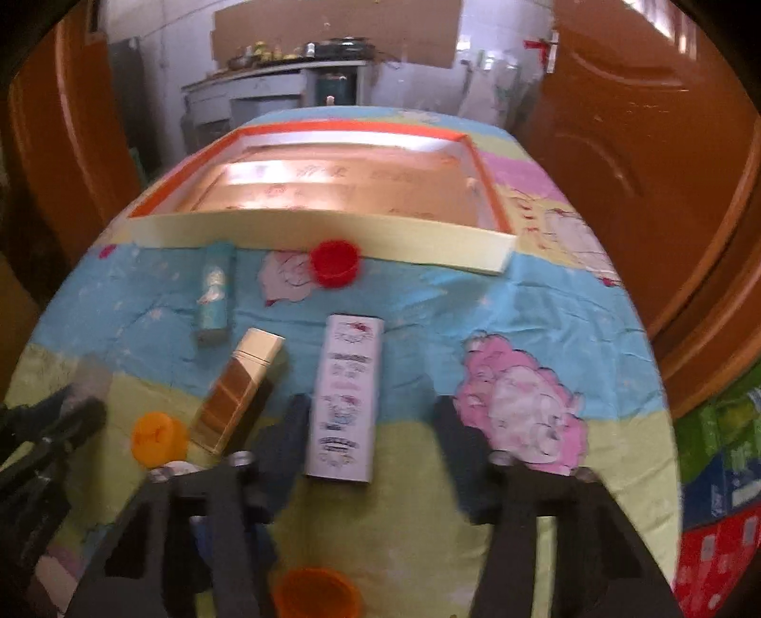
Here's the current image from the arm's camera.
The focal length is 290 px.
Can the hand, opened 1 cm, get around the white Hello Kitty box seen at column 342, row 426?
Nope.
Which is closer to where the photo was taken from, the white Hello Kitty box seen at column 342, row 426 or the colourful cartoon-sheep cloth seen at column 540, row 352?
The white Hello Kitty box.
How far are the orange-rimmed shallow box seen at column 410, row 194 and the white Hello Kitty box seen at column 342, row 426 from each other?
19.9 cm.
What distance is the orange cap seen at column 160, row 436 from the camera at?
9.7 cm.
